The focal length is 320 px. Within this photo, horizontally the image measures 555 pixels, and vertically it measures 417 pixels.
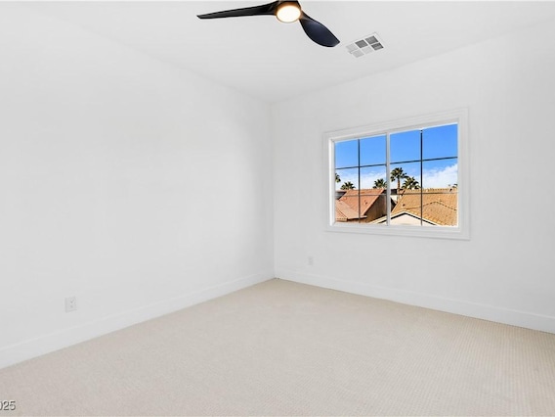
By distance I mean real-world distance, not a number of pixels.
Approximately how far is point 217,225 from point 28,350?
2048 millimetres

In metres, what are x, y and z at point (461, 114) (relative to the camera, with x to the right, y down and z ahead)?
(1.78, -0.91, 3.08)

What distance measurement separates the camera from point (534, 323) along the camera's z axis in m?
2.74

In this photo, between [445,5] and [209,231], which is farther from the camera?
[209,231]

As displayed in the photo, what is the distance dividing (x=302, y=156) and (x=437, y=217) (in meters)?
1.84

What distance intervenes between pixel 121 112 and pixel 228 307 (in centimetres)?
219

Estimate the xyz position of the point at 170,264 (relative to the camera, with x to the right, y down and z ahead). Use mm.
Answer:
(-1117, 585, 3278)

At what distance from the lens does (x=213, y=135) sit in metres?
3.76

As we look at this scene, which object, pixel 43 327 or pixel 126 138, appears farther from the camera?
pixel 126 138

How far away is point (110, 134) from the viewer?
279 cm

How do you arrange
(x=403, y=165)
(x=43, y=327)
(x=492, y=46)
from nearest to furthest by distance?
(x=43, y=327) < (x=492, y=46) < (x=403, y=165)

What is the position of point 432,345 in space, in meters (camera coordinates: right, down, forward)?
(1.20, 1.06, 2.47)

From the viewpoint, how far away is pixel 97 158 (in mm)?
2704

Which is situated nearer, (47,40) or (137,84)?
(47,40)

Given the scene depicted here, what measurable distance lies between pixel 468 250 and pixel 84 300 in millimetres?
3504

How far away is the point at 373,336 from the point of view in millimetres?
2630

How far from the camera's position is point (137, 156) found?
9.82 ft

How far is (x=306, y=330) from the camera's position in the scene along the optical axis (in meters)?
2.76

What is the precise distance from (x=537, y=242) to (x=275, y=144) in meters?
3.18

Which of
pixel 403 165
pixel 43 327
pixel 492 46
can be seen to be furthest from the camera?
pixel 403 165

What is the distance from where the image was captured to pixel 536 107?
2711 mm

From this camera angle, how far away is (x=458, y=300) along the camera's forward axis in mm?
3131

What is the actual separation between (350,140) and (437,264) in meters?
1.77
